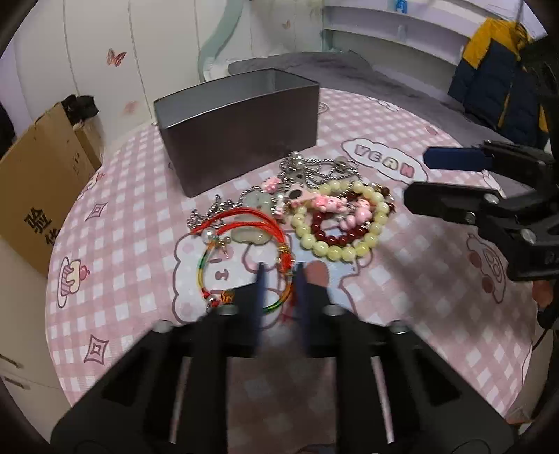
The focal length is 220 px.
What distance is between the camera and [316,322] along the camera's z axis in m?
0.075

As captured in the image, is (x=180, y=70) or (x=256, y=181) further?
(x=180, y=70)

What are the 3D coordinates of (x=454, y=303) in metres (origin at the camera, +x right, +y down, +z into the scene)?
(0.118, 0.060, 0.103)

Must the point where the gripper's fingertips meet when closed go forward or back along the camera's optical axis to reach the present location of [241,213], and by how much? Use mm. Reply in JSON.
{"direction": "forward", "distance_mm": 18}

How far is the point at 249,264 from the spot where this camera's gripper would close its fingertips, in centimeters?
2.0

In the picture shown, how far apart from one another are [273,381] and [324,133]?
0.766 feet

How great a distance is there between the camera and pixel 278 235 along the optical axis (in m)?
0.137

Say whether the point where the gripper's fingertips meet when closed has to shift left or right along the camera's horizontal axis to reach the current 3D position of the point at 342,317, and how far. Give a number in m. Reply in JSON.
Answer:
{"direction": "right", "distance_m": 0.023}

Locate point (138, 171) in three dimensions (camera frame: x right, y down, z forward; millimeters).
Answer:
(-159, -48, 200)

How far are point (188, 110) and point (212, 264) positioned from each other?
0.168 meters

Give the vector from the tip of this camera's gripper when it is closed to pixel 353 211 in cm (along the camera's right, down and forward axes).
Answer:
(5.0, -3.7, 1.3)

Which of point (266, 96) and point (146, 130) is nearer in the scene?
point (266, 96)

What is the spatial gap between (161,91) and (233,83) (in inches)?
47.88

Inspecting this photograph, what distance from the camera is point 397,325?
0.217ft

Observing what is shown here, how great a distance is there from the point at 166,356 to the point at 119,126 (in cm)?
141.9

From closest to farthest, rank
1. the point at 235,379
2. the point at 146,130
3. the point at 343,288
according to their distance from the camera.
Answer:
the point at 235,379 → the point at 343,288 → the point at 146,130

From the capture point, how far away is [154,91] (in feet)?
3.224

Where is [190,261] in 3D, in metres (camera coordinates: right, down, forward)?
(-0.060, 0.031, 0.133)

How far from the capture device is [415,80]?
1.086 m

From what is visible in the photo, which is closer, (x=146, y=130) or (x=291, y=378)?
(x=291, y=378)

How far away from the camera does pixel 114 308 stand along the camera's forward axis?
10.6 centimetres

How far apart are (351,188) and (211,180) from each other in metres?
0.112

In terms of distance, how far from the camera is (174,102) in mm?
182

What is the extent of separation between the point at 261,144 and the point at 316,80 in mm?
1013

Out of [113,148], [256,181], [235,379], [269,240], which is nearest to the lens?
[235,379]

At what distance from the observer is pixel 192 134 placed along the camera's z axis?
13.5 centimetres

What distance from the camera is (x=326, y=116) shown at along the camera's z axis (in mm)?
262
